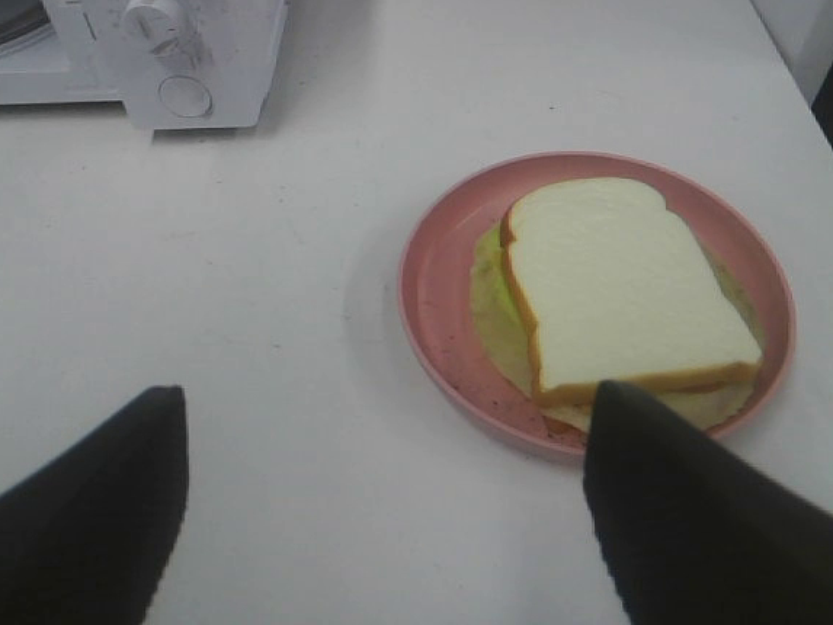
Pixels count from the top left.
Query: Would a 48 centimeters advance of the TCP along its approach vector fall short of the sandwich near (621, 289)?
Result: no
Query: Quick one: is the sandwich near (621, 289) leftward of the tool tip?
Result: no
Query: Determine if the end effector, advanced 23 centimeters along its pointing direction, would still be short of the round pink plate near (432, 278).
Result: yes
